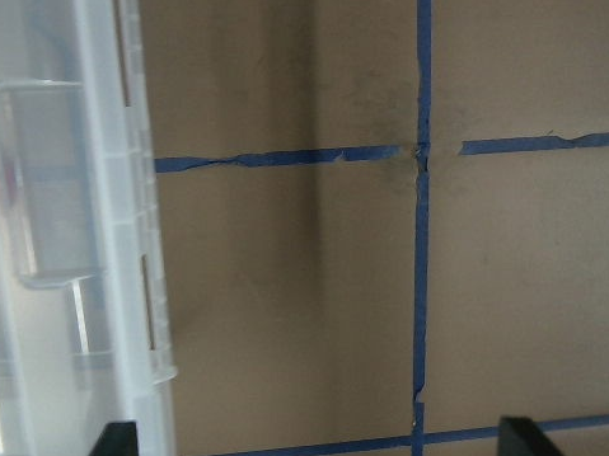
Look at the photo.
- How far is the point at [497, 192] from me, looking through this camera (centimeters)? Return JSON.
- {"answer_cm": 45.2}
- How far is the point at [533, 239] from me, looking through this camera (centimeters)? Return JSON.
- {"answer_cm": 46.6}
- How far is the point at [534, 202] from me, looking through this camera (centimeters)? Return JSON.
- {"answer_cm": 45.8}
